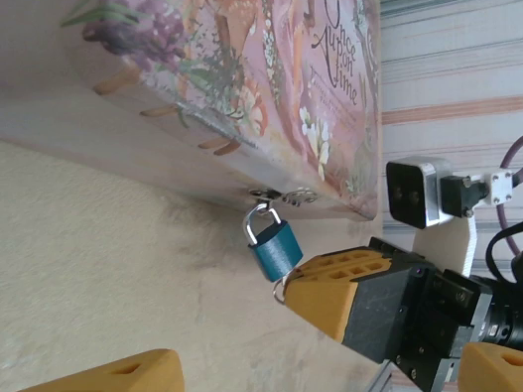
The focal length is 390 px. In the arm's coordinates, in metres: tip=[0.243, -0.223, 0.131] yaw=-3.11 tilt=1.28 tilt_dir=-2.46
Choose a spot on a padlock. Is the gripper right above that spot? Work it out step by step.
Padlock: at (276, 250)
Spot straight below the gripper: (4, 335)
Gap right in the picture ≈ 0.088 m
Gap up in the picture ≈ 0.036 m
Picture right, in the arm's axes = (cos(yaw), sin(yaw)) = (cos(-3.11), sin(-3.11)) = (-1.000, -0.032)
Picture up, in the arm's axes = (-sin(yaw), cos(yaw)) = (0.032, -1.000)
Move = gap right * picture right + gap up * picture up = 0.088 * (-1.000, -0.032) + 0.036 * (0.032, -1.000) = (-0.087, -0.039) m
Goal = tip + move = (0.243, -0.223) + (-0.087, -0.039) = (0.156, -0.262) m
Length of the move = sqrt((-0.087)^2 + (-0.039)^2) = 0.095 m
Lined up (within 0.02 m)? 0.095 >= 0.02, so no
